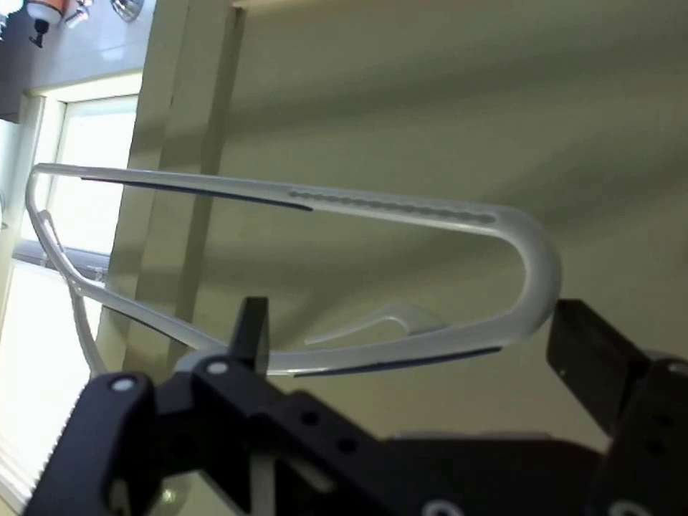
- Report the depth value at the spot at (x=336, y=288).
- 9.3 inches
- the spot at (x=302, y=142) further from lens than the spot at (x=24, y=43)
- no
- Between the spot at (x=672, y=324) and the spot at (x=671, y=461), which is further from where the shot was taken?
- the spot at (x=672, y=324)
